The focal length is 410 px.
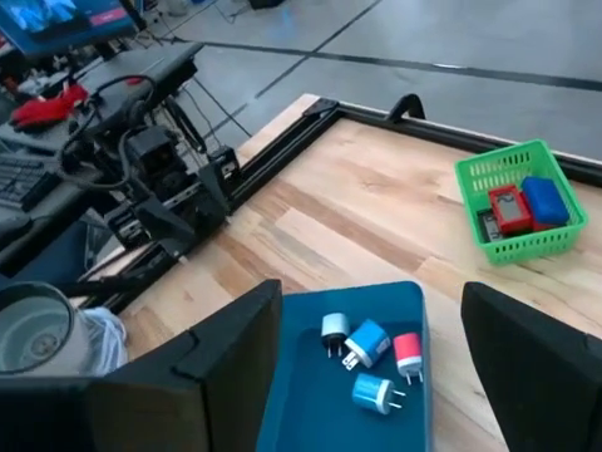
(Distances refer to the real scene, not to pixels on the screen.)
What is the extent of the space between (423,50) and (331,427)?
2839mm

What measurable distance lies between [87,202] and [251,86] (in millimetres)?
2706

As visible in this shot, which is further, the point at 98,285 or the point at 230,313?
the point at 98,285

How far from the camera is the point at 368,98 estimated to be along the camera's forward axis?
2.62m

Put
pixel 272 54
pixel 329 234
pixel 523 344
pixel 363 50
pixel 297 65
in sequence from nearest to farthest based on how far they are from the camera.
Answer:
pixel 523 344 → pixel 329 234 → pixel 363 50 → pixel 297 65 → pixel 272 54

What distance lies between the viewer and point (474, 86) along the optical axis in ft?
7.38

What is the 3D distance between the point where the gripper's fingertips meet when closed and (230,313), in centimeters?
4.1

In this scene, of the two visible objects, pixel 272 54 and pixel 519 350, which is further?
pixel 272 54

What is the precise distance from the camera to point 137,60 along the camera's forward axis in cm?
123.2

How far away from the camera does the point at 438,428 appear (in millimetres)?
381

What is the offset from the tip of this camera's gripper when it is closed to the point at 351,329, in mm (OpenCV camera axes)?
(42, 106, 380)

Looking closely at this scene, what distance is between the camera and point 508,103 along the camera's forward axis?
2.03 metres

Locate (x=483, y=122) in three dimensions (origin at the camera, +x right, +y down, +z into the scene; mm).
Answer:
(933, -530, 2011)

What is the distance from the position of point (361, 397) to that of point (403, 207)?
29.1 cm

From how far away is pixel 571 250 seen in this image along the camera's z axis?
43.8 cm

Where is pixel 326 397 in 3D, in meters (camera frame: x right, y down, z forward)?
(0.029, 0.190, 0.449)

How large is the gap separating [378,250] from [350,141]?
281 mm

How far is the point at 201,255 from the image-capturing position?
0.72 meters

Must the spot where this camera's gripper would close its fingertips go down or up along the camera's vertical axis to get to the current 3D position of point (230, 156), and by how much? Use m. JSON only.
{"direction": "up", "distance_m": 0.114}

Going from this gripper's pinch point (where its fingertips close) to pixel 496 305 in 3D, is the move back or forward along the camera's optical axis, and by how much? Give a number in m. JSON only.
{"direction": "back", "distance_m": 0.022}

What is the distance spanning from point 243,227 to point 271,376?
0.64 metres

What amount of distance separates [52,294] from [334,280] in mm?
362

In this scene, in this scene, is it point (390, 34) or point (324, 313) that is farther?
point (390, 34)

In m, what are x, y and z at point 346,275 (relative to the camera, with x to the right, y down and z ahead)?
(0.063, 0.068, 0.555)

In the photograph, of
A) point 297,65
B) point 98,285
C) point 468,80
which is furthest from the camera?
point 297,65

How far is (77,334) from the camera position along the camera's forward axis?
52.6 cm

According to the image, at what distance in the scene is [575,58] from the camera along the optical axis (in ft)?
6.74
